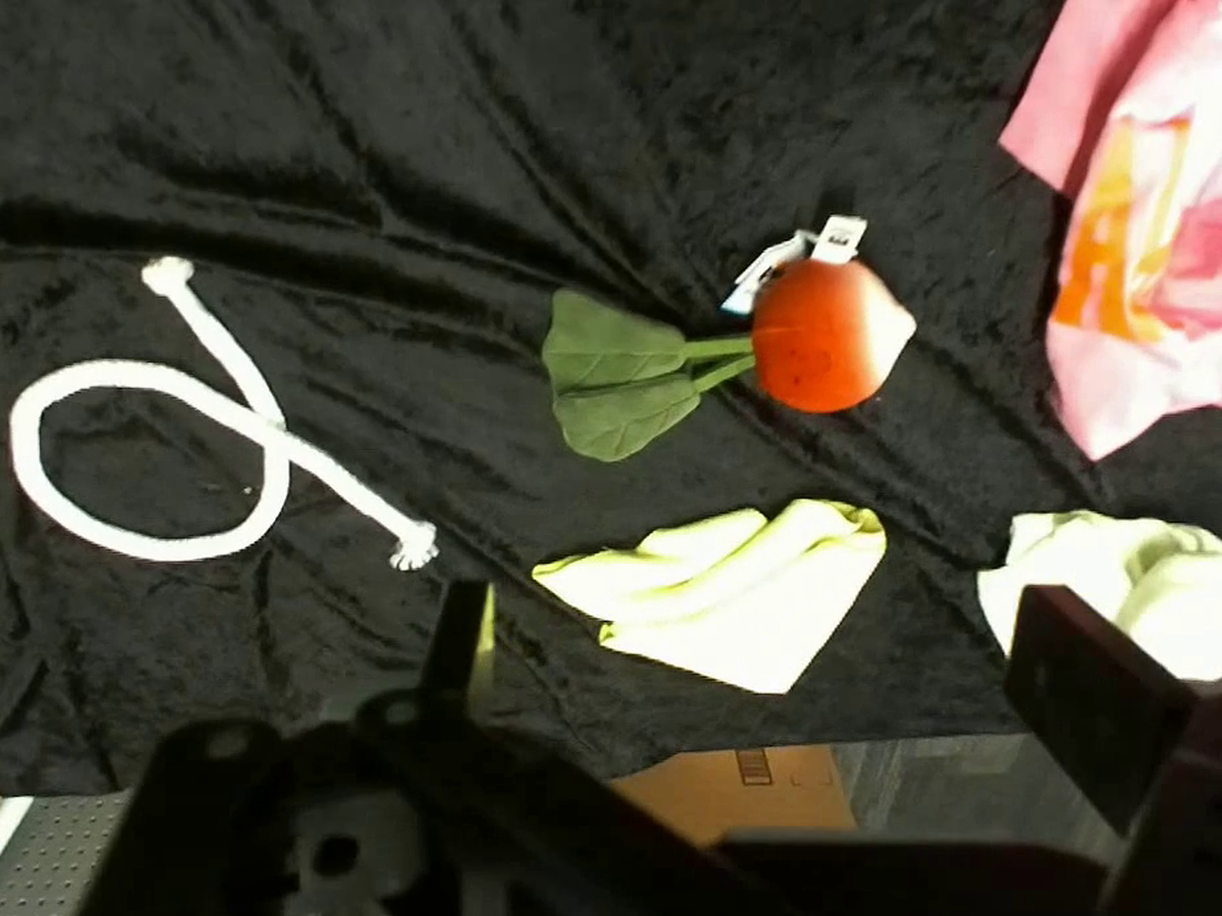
Measuring x from the photo's centre, increasing to the left, is the pale yellow cloth at (1153, 571)'s horizontal error positive or negative?
1) negative
2) positive
Answer: 1)
Does the left half of the photo contain less or more of the red round soft toy at (829, 328) than the right half?
1) more
2) less
Answer: 2)
